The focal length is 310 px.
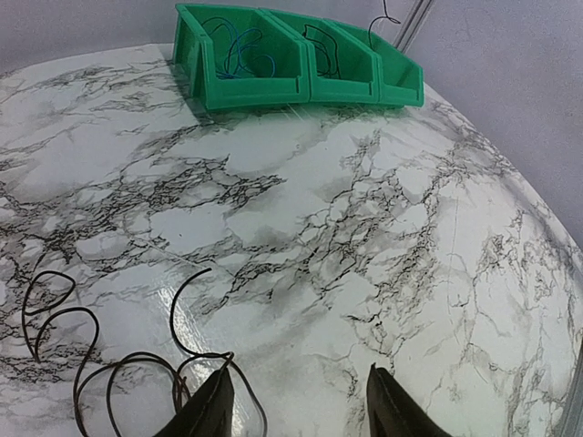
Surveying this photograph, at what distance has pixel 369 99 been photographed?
0.381 meters

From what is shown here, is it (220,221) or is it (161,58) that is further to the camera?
(161,58)

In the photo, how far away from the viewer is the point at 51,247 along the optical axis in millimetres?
167

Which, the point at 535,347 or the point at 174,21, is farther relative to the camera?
the point at 174,21

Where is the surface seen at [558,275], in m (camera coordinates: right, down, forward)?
(0.412, 0.080, 0.359)

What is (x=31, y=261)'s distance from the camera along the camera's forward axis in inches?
6.11

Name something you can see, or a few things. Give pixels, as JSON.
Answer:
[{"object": "black cable", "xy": [118, 363]}, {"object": "blue cable", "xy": [239, 55]}]

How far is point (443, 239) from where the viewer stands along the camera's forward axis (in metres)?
0.303

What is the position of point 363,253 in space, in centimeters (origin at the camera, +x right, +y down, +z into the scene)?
(5.6, 2.4, 25.5)

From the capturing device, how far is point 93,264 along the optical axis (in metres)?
0.174

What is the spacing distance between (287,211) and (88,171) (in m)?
0.174

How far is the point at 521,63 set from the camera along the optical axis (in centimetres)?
49.3

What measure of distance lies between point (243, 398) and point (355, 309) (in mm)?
104

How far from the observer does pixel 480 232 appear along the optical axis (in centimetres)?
33.9

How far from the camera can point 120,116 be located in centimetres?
26.3

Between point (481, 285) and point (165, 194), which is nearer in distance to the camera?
point (165, 194)

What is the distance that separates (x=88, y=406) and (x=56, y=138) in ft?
0.767

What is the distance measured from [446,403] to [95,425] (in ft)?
0.783
